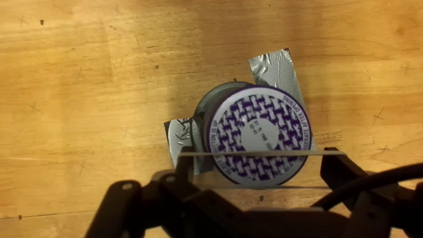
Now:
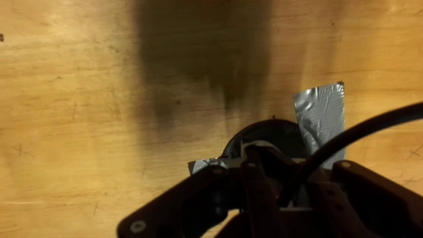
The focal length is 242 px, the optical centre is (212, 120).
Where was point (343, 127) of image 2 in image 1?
[299, 89]
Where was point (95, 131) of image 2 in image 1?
[92, 91]
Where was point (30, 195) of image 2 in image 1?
[31, 152]
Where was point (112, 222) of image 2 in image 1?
[94, 184]
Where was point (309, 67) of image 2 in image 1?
[258, 37]
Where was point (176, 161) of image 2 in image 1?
[154, 120]
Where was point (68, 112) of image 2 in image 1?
[74, 75]
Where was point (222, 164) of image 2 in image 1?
[193, 122]
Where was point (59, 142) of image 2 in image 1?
[63, 101]
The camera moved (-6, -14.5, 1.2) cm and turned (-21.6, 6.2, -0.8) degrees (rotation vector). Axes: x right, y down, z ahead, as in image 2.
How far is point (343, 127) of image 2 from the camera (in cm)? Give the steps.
Match in image 1: (299, 89)
Lens distortion: small
Corrected for the turn = (299, 89) rotated by (21.6, -6.2, 0.8) degrees = (280, -9)
Disparity in y = -9 - 127 = -136 px
Pixels from centre = -9 - 120 = -129 px
Depth = (focal length · move down - pixels from centre · move ahead) / disparity = (242 · (-14.5) - (-129) · 1.2) / (-136) = (-3509 - (-154.8)) / (-136) = -3354.2 / (-136) = 24.7 cm
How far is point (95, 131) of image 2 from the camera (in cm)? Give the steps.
Match in image 1: (92, 91)
Lens distortion: small
Corrected for the turn = (92, 91) rotated by (21.6, -6.2, 0.8) degrees = (39, -19)
Disparity in y = -19 - 131 = -150 px
Pixels from centre = -19 - 120 = -139 px
Depth = (focal length · move down - pixels from centre · move ahead) / disparity = (242 · (-14.5) - (-139) · 1.2) / (-150) = (-3509 - (-166.8)) / (-150) = -3342.2 / (-150) = 22.3 cm
